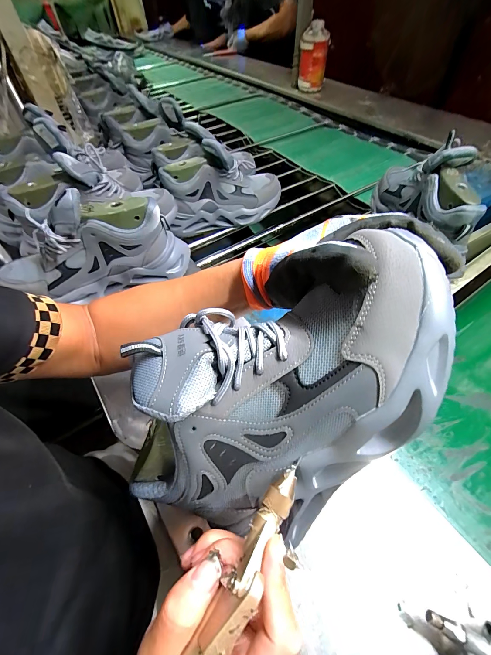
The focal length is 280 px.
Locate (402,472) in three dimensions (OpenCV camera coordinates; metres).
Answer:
(0.174, 0.161, 0.312)

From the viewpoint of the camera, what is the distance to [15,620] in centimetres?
18.6

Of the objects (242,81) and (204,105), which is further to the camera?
(242,81)

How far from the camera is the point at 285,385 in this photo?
181mm

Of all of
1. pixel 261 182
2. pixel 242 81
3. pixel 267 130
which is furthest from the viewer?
pixel 242 81

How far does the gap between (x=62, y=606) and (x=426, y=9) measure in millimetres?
1780

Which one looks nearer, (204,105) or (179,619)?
(179,619)

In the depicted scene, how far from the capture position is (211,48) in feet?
5.731

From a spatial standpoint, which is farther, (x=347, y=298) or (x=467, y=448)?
(x=467, y=448)

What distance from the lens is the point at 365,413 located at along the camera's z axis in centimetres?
16.9

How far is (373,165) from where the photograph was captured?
80.5 centimetres

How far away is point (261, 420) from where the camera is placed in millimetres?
188

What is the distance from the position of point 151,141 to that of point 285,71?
3.317 ft

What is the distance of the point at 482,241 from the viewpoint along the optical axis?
2.277 feet

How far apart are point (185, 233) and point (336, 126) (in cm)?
76.8

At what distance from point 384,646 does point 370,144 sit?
109.3 cm

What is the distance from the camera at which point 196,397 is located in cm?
17.3

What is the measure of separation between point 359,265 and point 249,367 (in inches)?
3.58

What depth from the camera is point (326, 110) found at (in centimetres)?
105.2

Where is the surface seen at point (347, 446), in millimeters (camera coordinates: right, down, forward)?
(66, 77, 183)

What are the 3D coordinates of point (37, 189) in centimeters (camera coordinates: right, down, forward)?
(-34.4, -22.8, 46.4)

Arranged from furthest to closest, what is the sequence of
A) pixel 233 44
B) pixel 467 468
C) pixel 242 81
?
1. pixel 233 44
2. pixel 242 81
3. pixel 467 468

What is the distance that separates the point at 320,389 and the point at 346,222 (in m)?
0.127
